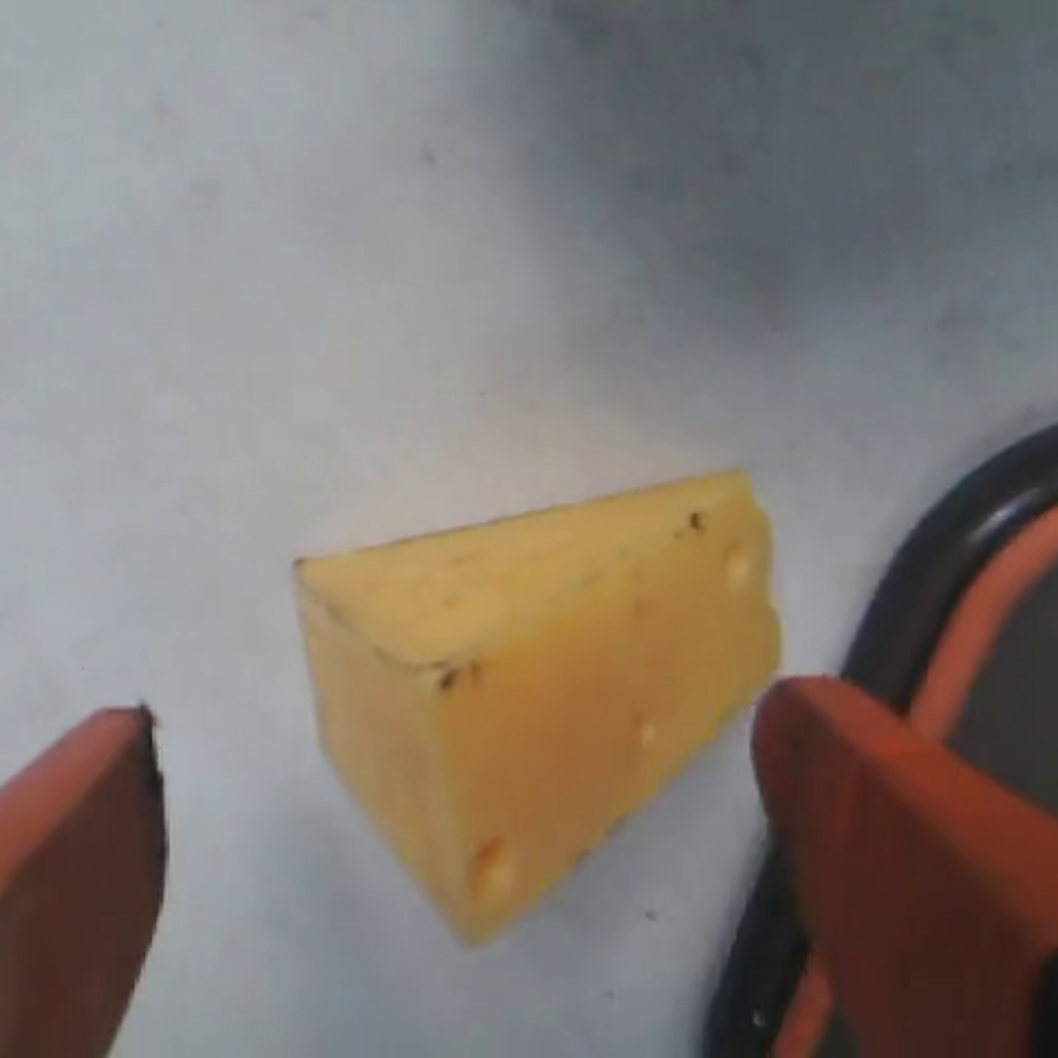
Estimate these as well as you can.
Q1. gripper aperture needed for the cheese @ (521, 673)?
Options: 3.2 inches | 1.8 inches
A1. 1.8 inches

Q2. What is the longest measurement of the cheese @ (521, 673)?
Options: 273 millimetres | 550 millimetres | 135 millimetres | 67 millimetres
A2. 67 millimetres

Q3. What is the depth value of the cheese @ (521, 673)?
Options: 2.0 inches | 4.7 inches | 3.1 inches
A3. 4.7 inches

